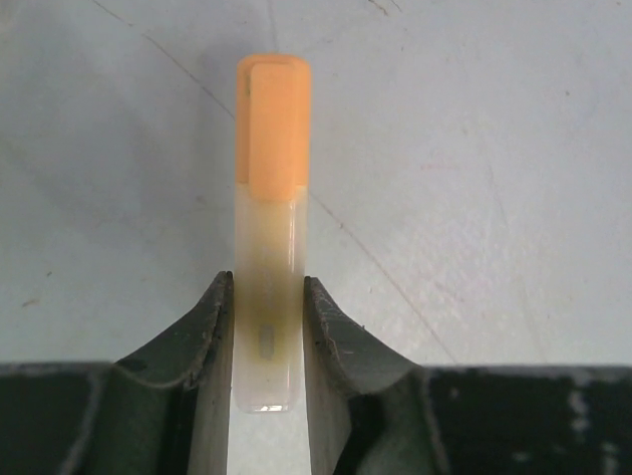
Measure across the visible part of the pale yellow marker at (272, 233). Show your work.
True span ≈ 2.3 cm
Opposite edges: (234, 232), (305, 234)
Span in the image = √((305 - 234)² + (234 - 232)²) = 71 px
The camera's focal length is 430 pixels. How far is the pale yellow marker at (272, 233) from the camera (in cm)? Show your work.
Depth = focal length × true span / span in the image = 430 × 2.3 / 71 = 13.9 cm
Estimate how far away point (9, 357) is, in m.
0.19
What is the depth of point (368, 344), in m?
0.09
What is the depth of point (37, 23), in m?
0.17
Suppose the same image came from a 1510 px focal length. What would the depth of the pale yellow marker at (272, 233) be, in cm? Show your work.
Depth = focal length × true span / span in the image = 1510 × 2.3 / 71 = 48.9 cm
